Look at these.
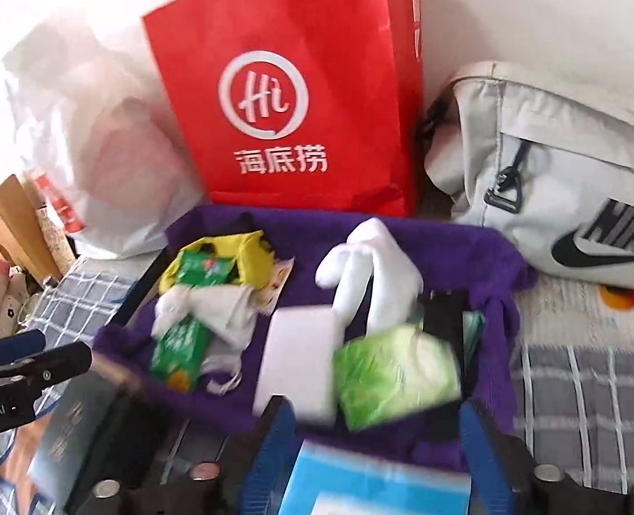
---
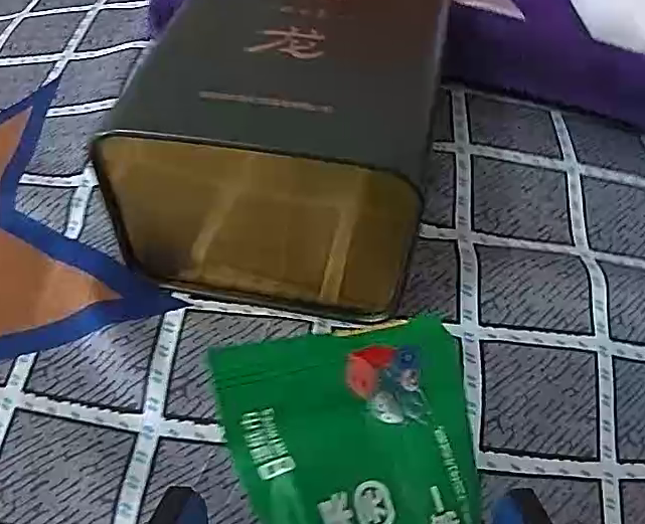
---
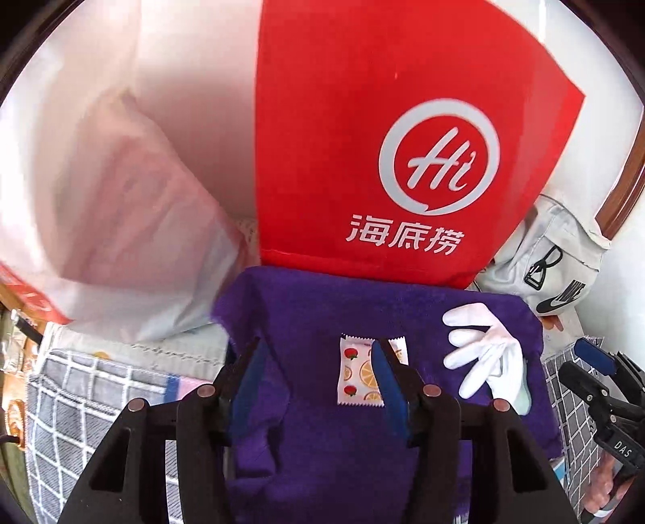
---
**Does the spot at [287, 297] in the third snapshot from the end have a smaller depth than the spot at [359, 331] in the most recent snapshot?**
no

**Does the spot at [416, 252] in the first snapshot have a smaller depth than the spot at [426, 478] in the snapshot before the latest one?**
no

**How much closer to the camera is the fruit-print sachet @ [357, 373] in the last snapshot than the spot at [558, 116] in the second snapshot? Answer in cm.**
4.6

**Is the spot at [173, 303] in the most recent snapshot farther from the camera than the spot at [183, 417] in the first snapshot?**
no

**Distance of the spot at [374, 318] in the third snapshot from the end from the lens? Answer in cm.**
23.8

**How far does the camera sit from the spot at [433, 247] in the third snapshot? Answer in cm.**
18.8

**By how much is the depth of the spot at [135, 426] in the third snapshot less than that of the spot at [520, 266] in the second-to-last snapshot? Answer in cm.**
13.8

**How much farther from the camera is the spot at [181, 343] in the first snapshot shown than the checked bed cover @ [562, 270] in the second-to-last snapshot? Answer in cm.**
8.6

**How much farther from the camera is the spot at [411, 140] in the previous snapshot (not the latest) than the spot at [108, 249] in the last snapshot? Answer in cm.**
4.8

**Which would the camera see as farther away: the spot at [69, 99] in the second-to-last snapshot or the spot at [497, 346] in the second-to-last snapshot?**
spot at [69, 99] in the second-to-last snapshot

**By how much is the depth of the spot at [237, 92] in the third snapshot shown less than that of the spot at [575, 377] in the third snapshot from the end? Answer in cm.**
3.2

